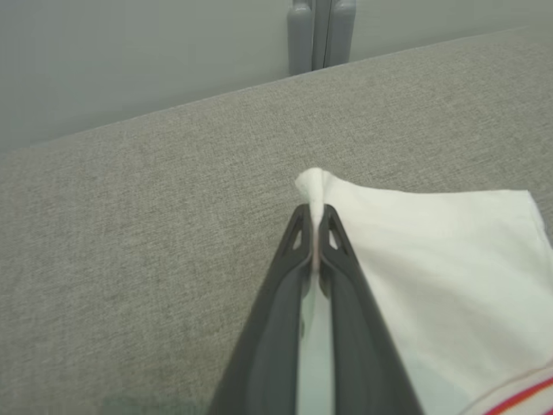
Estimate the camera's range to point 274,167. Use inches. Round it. 6 in
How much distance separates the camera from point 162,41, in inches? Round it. 16 in
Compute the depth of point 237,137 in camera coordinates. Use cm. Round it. 18 cm
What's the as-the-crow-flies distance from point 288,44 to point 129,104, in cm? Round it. 28 cm
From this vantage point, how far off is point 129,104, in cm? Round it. 48 cm
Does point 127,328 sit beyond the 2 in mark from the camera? Yes
